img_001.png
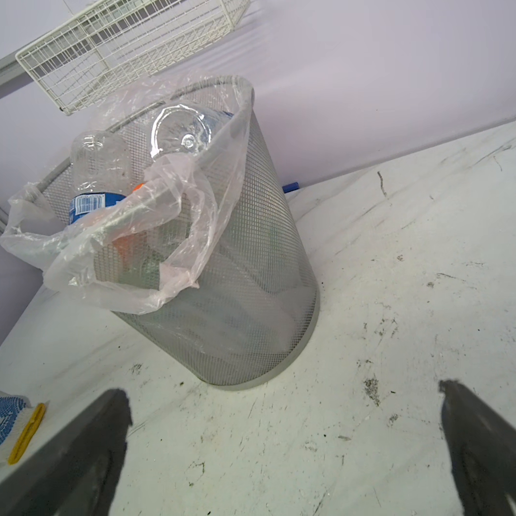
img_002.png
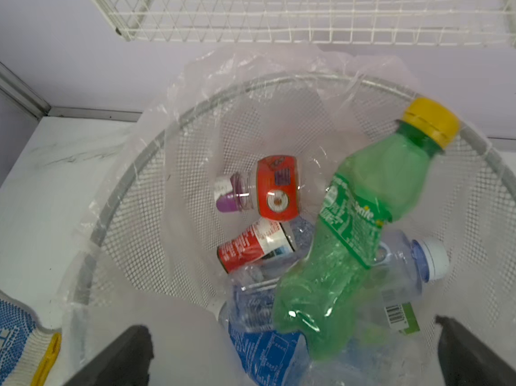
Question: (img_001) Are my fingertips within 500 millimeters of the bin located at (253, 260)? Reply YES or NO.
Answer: YES

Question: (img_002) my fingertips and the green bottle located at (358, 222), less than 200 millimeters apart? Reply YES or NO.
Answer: YES

